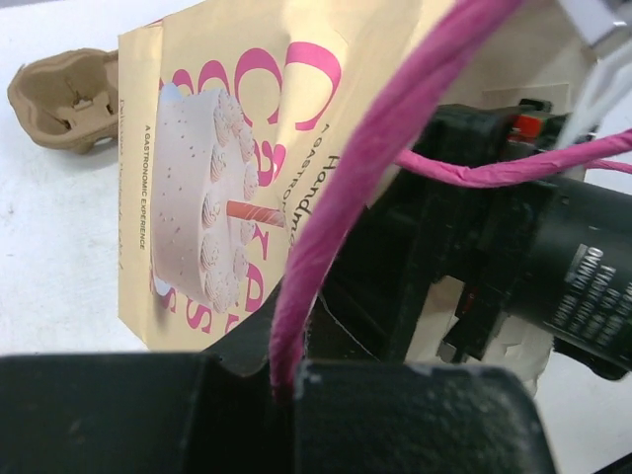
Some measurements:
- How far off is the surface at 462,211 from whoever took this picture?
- 10.7 cm
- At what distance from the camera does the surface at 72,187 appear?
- 39.6 cm
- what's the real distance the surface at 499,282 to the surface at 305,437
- 11.8 cm
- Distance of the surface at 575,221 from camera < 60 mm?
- no
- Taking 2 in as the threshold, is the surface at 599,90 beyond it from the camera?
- yes
